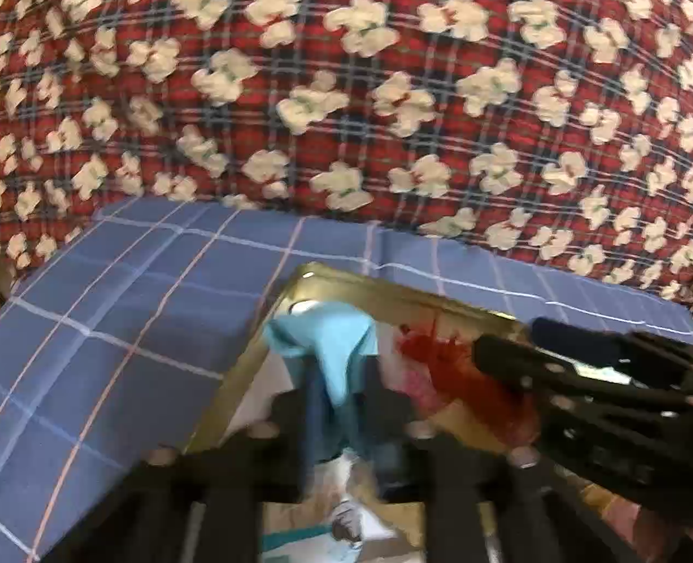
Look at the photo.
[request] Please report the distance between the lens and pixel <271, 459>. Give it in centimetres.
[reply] about 6.6cm
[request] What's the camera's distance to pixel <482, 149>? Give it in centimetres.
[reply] about 36.1cm
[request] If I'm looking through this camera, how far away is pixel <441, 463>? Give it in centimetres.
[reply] about 6.1cm
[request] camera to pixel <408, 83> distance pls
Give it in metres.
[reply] about 0.314m
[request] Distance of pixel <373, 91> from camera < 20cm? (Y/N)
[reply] N
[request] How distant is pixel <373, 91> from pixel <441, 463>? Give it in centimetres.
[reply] about 35.9cm
